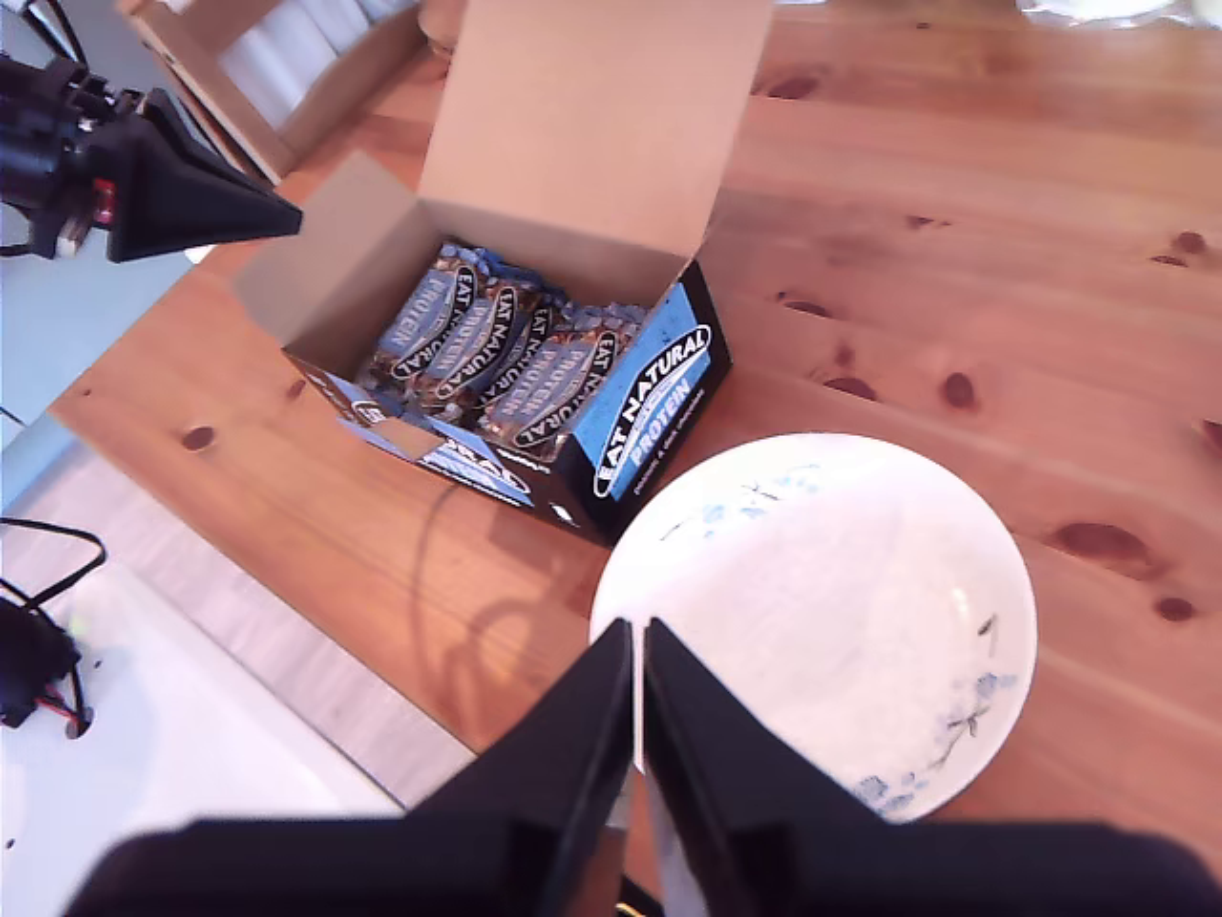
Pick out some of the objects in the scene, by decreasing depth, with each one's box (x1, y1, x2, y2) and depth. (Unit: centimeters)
1. cardboard snack box: [116, 0, 426, 183], 79.4 cm
2. cardboard snack box: [235, 0, 771, 543], 50.8 cm
3. white plate: [590, 434, 1037, 821], 40.9 cm

